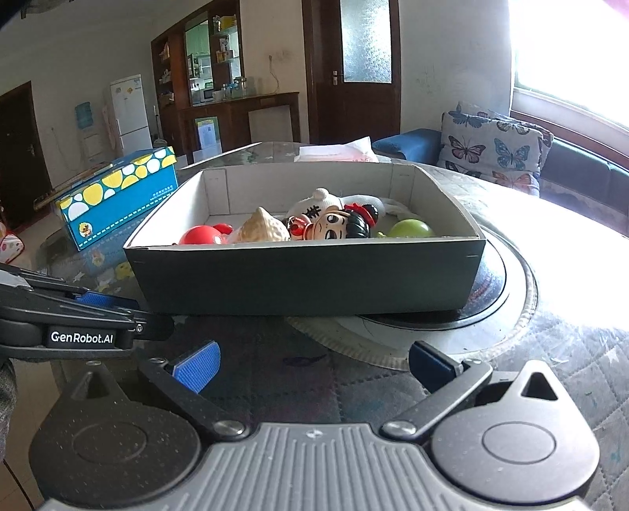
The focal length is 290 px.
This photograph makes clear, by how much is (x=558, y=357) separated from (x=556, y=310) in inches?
2.50

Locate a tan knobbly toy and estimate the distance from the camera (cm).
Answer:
(265, 230), 20.3 cm

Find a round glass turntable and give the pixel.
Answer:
(507, 299)

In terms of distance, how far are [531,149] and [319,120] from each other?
1.75 m

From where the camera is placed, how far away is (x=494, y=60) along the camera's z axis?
1169 millimetres

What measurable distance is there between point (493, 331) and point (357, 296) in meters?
0.12

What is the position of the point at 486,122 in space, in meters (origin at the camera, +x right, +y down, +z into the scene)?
(0.904, -0.792, 1.186)

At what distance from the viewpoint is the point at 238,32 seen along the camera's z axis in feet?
6.77

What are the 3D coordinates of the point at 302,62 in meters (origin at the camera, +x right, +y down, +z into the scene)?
(-0.093, -1.751, 1.962)

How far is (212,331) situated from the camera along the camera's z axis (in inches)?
8.68

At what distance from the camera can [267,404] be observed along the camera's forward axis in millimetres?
169

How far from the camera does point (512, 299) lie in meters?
0.23

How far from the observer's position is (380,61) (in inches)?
72.30

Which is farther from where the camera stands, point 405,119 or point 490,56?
point 405,119

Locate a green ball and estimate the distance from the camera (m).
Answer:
(411,228), 0.238 m

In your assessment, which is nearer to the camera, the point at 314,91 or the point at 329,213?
the point at 329,213

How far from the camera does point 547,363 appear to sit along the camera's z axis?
0.16 meters

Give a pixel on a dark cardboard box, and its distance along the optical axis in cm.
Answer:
(307,275), 19.9 cm

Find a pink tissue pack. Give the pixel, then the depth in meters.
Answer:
[338,153], 0.376 meters

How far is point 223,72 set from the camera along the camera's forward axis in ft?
8.33

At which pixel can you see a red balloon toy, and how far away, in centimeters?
[201,235], 23.6 centimeters

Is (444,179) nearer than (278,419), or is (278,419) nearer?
(278,419)

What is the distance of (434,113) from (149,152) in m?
1.79
